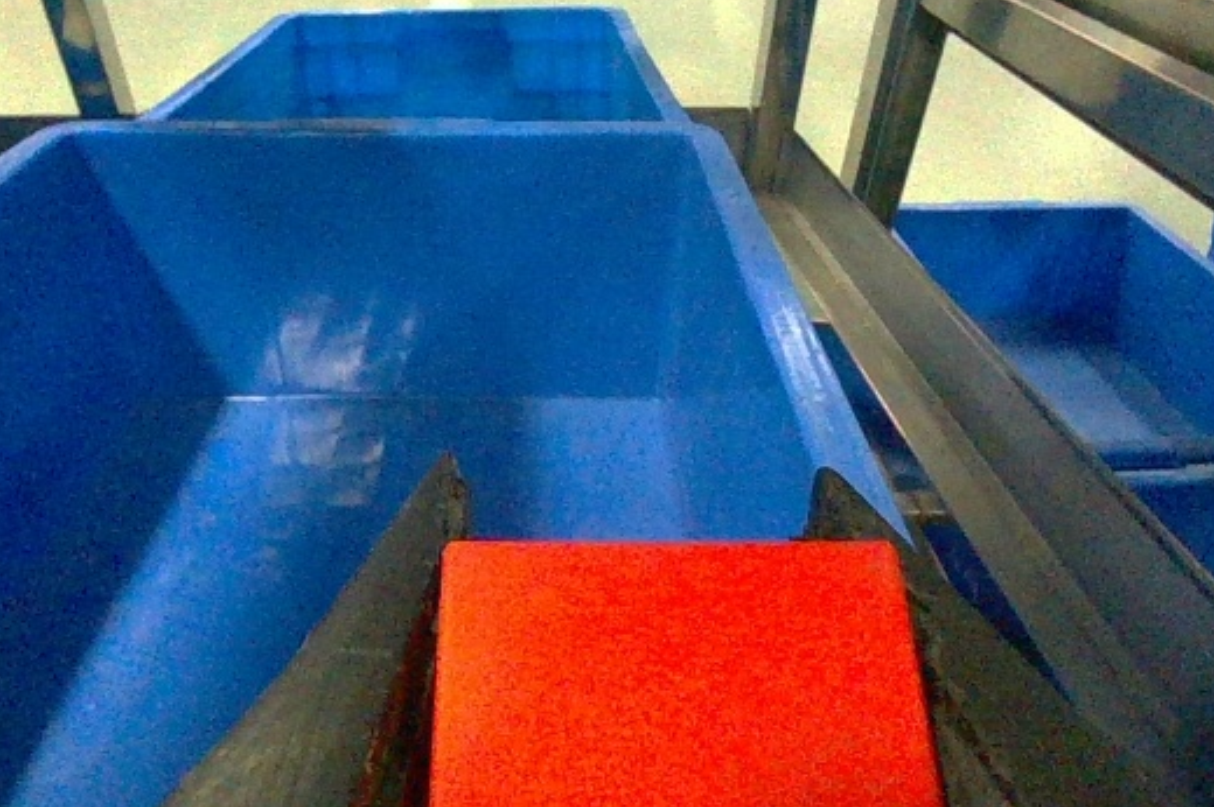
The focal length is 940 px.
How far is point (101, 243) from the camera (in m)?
0.506
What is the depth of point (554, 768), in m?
0.061
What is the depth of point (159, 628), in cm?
41.3
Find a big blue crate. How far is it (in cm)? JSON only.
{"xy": [222, 360], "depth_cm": 55.3}
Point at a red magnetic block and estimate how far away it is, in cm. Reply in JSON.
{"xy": [622, 682], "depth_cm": 6.4}
